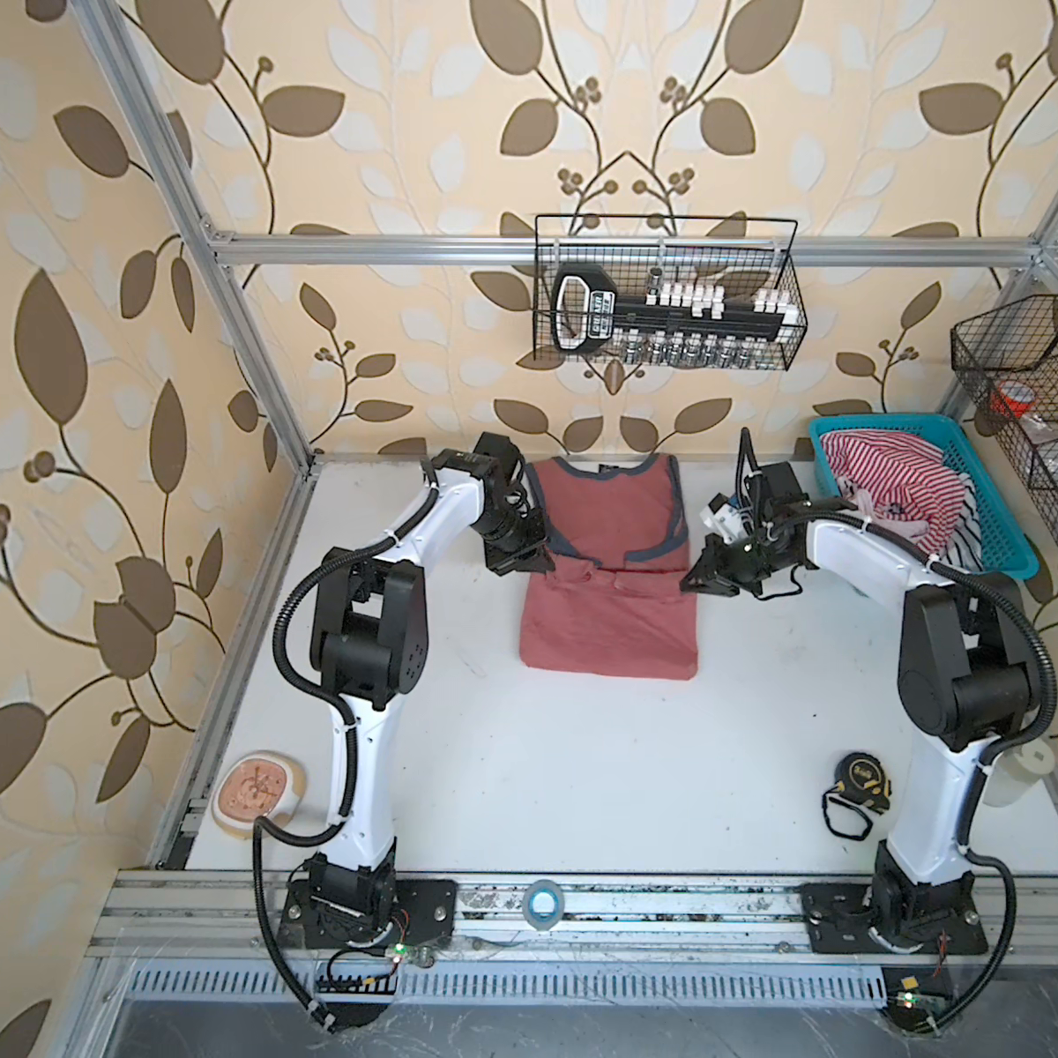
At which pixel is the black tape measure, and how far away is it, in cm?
(860, 778), 83.1 cm
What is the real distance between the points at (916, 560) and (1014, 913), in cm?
43.3
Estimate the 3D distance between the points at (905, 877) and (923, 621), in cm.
30.6
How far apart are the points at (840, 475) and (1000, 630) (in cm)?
63.2
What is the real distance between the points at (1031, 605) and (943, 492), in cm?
21.0
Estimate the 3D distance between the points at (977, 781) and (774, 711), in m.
0.36
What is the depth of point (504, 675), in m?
0.95
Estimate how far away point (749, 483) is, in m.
0.84
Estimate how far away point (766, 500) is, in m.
0.81
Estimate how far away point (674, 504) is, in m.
1.16
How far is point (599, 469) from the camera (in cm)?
121.0
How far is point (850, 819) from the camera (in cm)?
82.8
